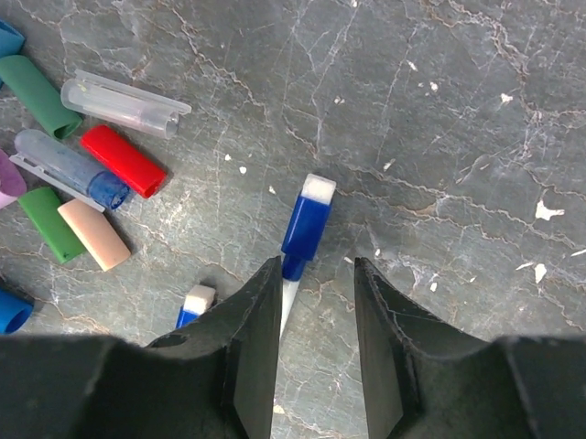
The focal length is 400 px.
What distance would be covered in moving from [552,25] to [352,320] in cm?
13.2

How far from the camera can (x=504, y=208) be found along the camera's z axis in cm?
14.6

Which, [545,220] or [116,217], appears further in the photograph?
[116,217]

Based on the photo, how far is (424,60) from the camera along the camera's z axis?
0.449 feet

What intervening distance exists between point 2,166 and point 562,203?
21.4 centimetres

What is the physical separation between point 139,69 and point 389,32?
0.092 m

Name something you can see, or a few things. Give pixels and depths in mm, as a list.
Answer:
- red cap (124, 162): 152 mm
- blue-capped pen (306, 225): 148 mm

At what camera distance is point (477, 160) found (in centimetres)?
14.3

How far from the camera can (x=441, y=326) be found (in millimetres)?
82

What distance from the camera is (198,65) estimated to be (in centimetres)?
14.8

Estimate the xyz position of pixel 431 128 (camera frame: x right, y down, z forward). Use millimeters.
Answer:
(51, -34, 142)

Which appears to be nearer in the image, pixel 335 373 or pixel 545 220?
pixel 545 220

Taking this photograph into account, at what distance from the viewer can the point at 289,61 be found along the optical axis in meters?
0.143

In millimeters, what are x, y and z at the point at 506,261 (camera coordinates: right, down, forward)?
(85, 17, 151)

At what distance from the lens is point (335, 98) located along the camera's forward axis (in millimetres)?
144

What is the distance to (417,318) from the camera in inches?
3.39

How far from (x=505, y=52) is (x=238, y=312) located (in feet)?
0.409
